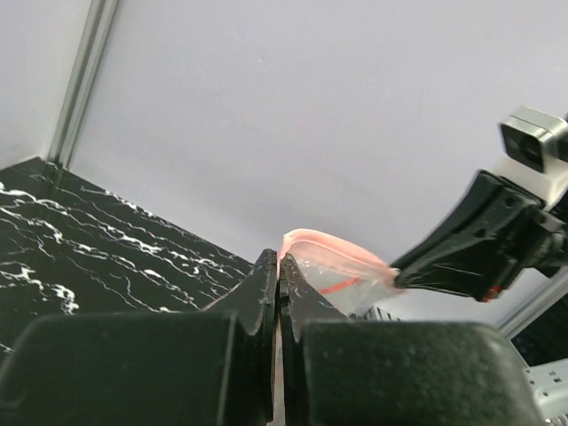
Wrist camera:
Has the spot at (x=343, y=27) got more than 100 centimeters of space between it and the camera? No.
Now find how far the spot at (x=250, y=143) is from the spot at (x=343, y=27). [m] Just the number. 0.253
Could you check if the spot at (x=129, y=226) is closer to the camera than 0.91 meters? Yes.
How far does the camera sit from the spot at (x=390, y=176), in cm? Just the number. 67.3
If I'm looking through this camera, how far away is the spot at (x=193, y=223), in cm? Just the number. 69.6
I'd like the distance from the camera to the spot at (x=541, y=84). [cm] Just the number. 59.4
